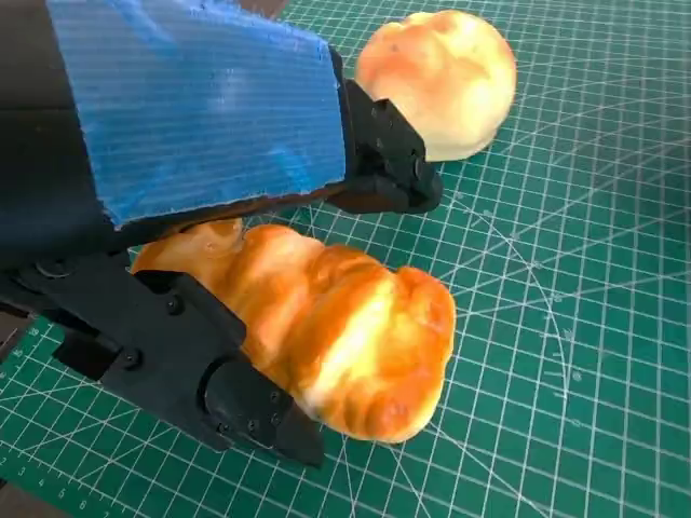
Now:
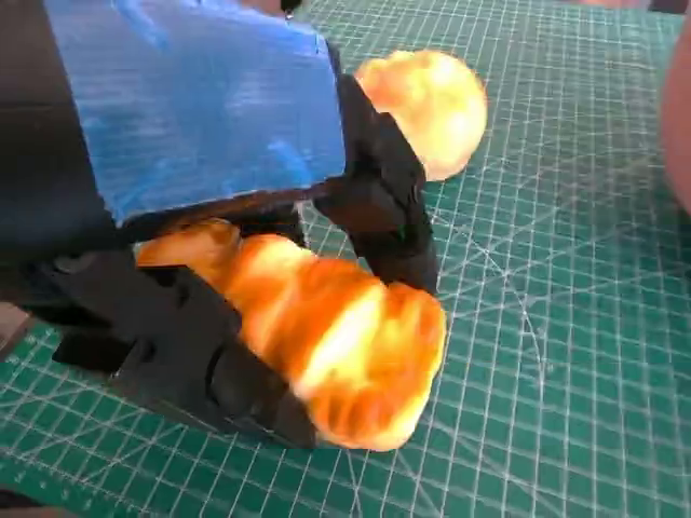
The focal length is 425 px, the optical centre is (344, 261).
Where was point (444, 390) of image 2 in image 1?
[454, 396]
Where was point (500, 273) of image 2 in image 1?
[524, 265]
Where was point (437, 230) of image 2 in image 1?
[456, 216]
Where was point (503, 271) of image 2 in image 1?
[528, 263]
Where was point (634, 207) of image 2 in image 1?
[687, 187]
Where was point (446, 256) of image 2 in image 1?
[464, 246]
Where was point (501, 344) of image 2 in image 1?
[521, 347]
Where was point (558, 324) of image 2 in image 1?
[589, 325]
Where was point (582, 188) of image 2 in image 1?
[626, 165]
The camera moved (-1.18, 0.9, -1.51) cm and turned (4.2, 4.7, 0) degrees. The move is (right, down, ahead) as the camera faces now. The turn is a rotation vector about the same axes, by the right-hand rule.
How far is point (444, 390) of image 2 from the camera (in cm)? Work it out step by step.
Same point in image 1: (454, 396)
Lens distortion: small
Corrected for the turn = (454, 396) rotated by (-4.2, -4.7, 0) degrees = (420, 428)
Disparity in y = 428 - 390 = 38 px
Pixels from centre = 428 - 261 = 167 px
Depth = (focal length * move down - pixels from centre * move ahead) / disparity = (425 * 0.9 - 167 * (-1.51)) / 38 = (382.5 - (-252.17)) / 38 = 634.67 / 38 = 16.7 cm
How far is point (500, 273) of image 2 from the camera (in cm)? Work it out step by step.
Same point in image 1: (524, 265)
Lens distortion: small
Corrected for the turn = (524, 265) rotated by (-4.2, -4.7, 0) degrees = (485, 296)
Disparity in y = 296 - 273 = 23 px
Pixels from centre = 296 - 261 = 35 px
Depth = (focal length * move down - pixels from centre * move ahead) / disparity = (425 * 0.9 - 35 * (-1.51)) / 23 = (382.5 - (-52.85)) / 23 = 435.35 / 23 = 18.9 cm
